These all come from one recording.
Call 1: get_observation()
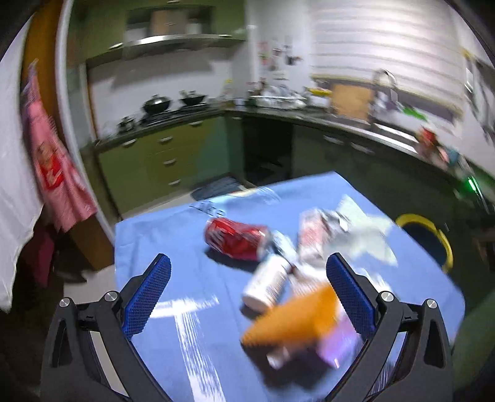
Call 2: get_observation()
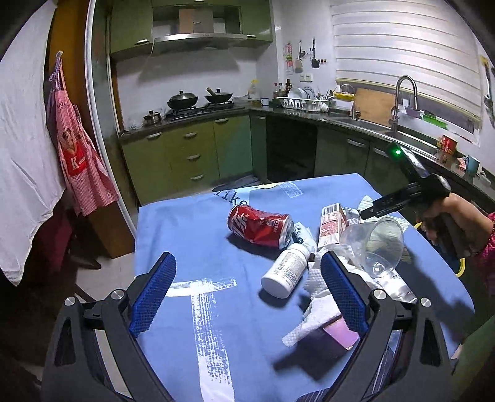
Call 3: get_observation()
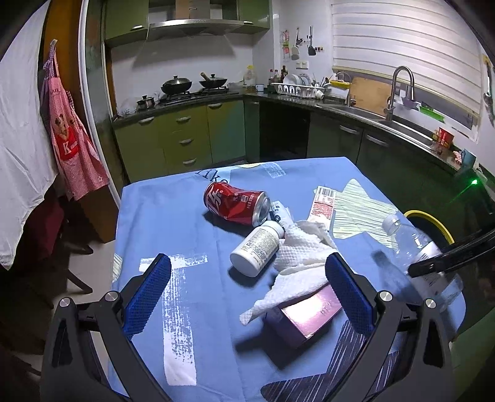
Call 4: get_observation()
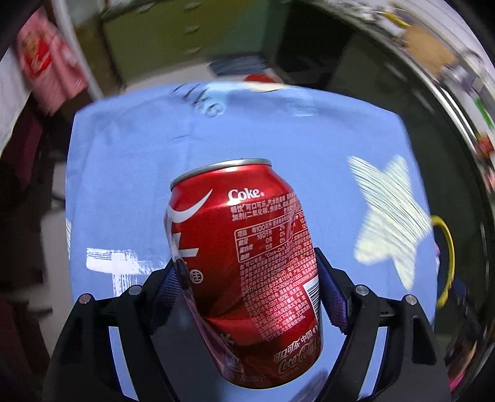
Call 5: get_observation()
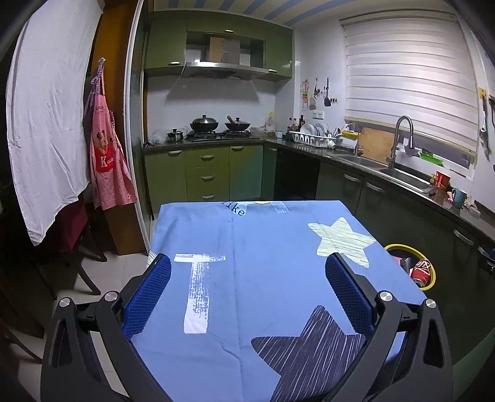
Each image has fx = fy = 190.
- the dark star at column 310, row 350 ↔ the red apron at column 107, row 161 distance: 132.3 centimeters
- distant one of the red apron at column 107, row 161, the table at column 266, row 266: the red apron
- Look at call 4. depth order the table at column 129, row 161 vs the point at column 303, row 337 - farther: the table at column 129, row 161
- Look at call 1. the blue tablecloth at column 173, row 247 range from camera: 35.9 centimeters
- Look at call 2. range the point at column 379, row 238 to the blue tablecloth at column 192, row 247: 32.3 centimeters
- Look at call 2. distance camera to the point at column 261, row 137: 176.8 centimeters
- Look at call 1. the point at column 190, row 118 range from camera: 158.0 centimeters
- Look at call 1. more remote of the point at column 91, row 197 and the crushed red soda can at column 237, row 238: the point at column 91, row 197
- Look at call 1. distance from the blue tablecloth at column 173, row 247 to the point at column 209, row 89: 226.9 centimeters
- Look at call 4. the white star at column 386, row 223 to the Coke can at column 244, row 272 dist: 26.6 centimeters
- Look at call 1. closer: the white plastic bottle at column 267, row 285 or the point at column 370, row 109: the white plastic bottle at column 267, row 285
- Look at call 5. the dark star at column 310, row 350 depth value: 21.7 centimeters
